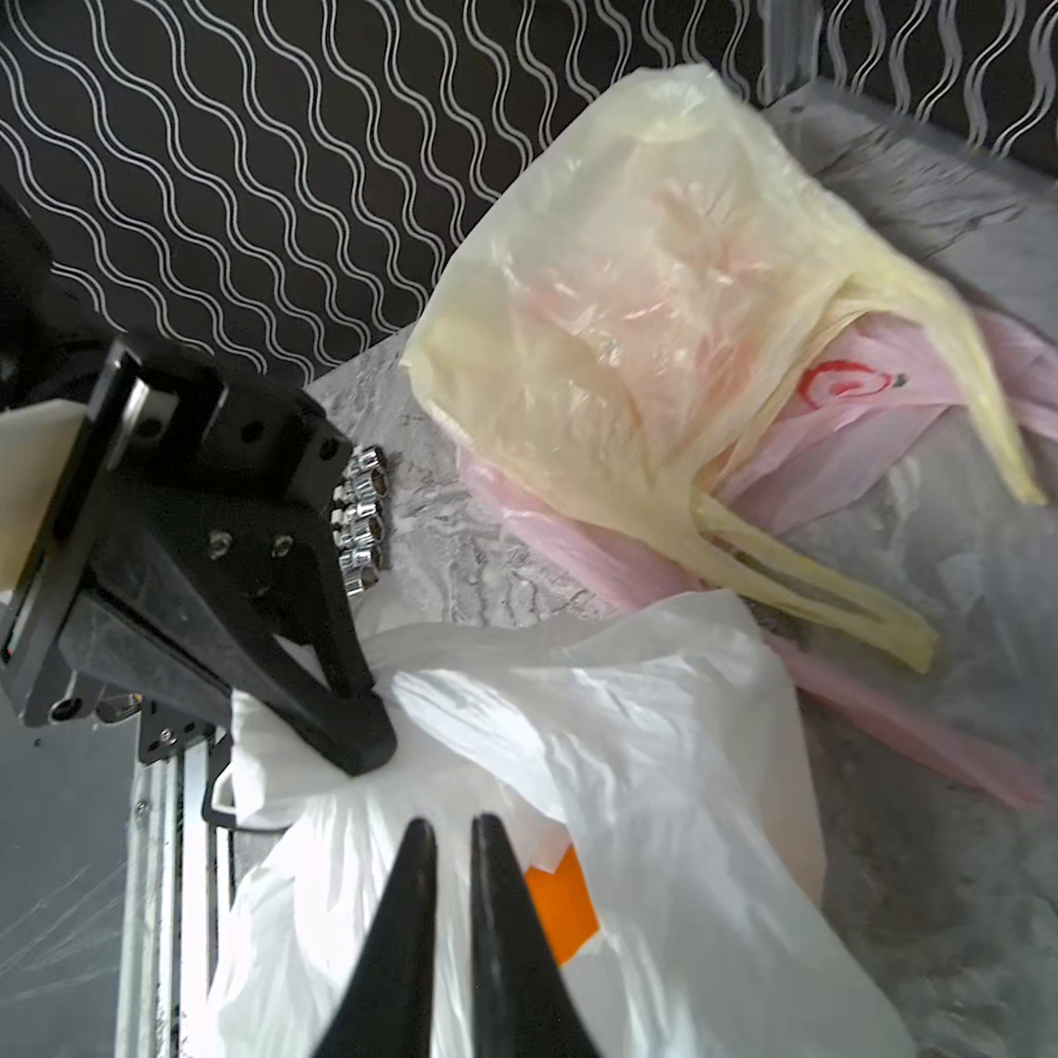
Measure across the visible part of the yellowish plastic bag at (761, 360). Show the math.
Physical span ~ 24.8 cm
Edges: (635, 537), (863, 220)
Span in the image = sqrt((863 - 635)**2 + (537 - 220)**2) = 390 px
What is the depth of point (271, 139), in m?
0.56
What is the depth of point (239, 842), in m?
0.42
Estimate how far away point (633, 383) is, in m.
0.42
